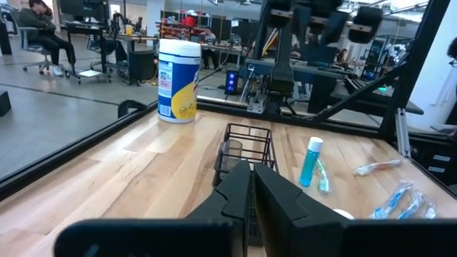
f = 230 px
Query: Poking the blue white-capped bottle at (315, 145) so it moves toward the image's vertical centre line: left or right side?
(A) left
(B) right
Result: B
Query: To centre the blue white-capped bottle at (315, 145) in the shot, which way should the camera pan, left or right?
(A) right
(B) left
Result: A
